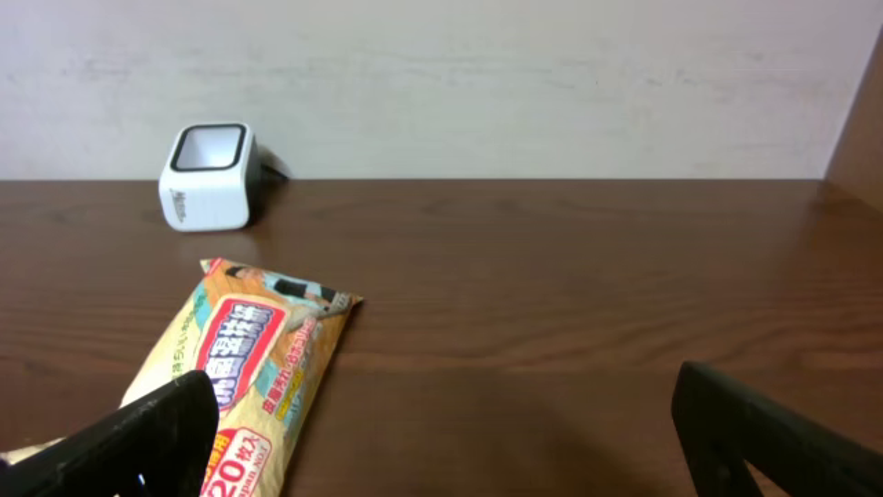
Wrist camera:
**If the camera's far clipping plane were pulled steadily inward, which of the packet located at 253,332 or the white barcode scanner would get clipped first? Answer in JSON.**
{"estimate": "the white barcode scanner"}

**In a re-render with exponential distance fog, which would show stronger contrast, the packet located at 253,332 or the white barcode scanner? Answer in JSON.**
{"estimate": "the packet"}

**If this photo were cropped to just its left half, would most of the white barcode scanner survive the crop? Answer in JSON.**
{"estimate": "yes"}

**Tearing strips off a print of this image starting at its top, which of the packet located at 253,332 or the white barcode scanner is torn away first? Answer in JSON.**
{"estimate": "the white barcode scanner"}

